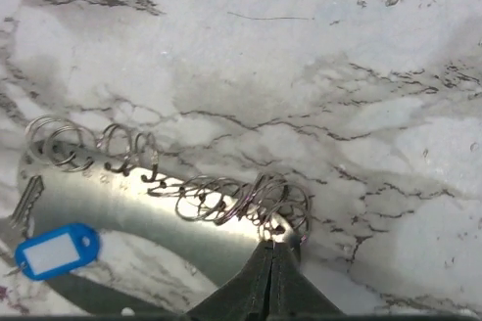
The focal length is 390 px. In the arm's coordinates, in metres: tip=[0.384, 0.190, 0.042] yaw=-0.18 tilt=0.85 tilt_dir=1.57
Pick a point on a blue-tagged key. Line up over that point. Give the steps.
Blue-tagged key: pixel (51, 253)
Where the gripper would land: (288, 244)
Error right in the picture ≈ -0.122 m
Error up in the picture ≈ -0.006 m
Picture right, in the arm's axes = (cos(yaw), sin(yaw)) = (cos(-0.18), sin(-0.18)) = (0.984, -0.179)
Picture up, in the arm's axes = (-sin(yaw), cos(yaw)) = (0.179, 0.984)
Move = error right × picture right + error up × picture up = -0.122 × (0.984, -0.179) + (-0.006) × (0.179, 0.984) = (-0.121, 0.016) m
New position = tip + move = (0.384, 0.190) + (-0.121, 0.016) = (0.263, 0.206) m
Length of the move = √((-0.121)² + 0.016²) = 0.122 m
Lined up to begin with (within 0.02 m)? 0.122 ≥ 0.02, so no
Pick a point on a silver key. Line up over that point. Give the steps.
Silver key: pixel (8, 231)
Where the gripper would land: (288, 244)
Error right in the picture ≈ -0.151 m
Error up in the picture ≈ 0.005 m
Picture right, in the arm's axes = (cos(yaw), sin(yaw)) = (cos(-0.18), sin(-0.18)) = (0.984, -0.179)
Picture up, in the arm's axes = (-sin(yaw), cos(yaw)) = (0.179, 0.984)
Move = error right × picture right + error up × picture up = -0.151 × (0.984, -0.179) + 0.005 × (0.179, 0.984) = (-0.148, 0.032) m
New position = tip + move = (0.384, 0.190) + (-0.148, 0.032) = (0.236, 0.222) m
Length of the move = √((-0.148)² + 0.032²) = 0.151 m
Lined up to begin with (within 0.02 m)? 0.151 ≥ 0.02, so no
